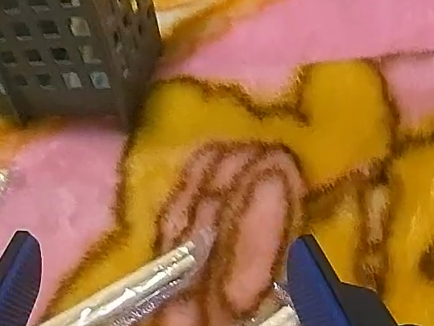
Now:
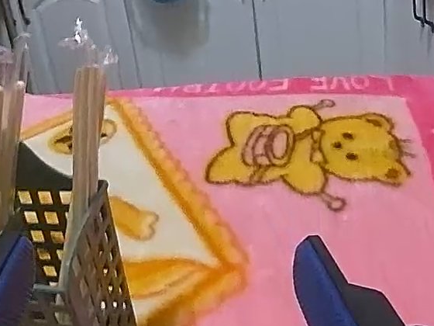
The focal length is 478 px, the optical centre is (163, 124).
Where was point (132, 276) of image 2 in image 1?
out of view
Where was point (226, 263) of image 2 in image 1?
out of view
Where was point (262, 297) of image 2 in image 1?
[311, 5]
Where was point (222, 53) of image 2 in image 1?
out of view
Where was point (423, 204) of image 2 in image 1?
out of view
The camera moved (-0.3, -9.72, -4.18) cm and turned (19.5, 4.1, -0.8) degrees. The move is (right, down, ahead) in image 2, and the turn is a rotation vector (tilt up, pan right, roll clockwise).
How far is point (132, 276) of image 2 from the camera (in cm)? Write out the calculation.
In image 1: out of view, so can't triangulate
Depth by eye ≈ 35.6 cm
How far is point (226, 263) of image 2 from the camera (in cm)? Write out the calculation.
In image 1: out of view, so can't triangulate
Depth by eye ≈ 35.3 cm
